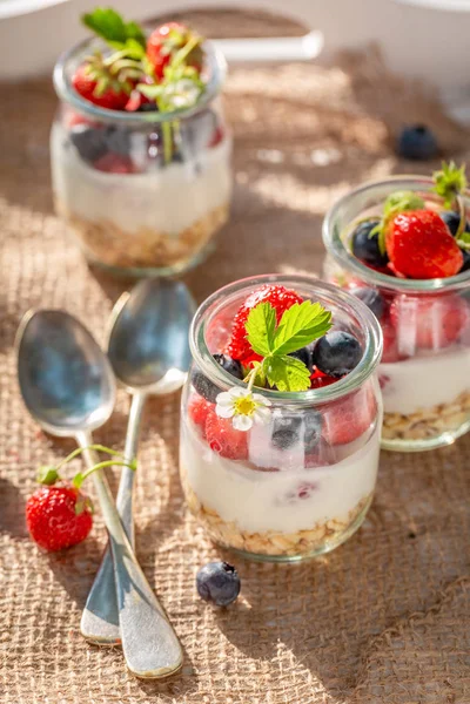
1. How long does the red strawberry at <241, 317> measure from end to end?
1.1 inches
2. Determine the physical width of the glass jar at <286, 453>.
2.5 inches
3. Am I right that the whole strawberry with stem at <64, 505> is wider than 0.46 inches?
yes
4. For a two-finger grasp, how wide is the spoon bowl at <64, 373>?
1.3 inches
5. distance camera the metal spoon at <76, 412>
22.8 inches
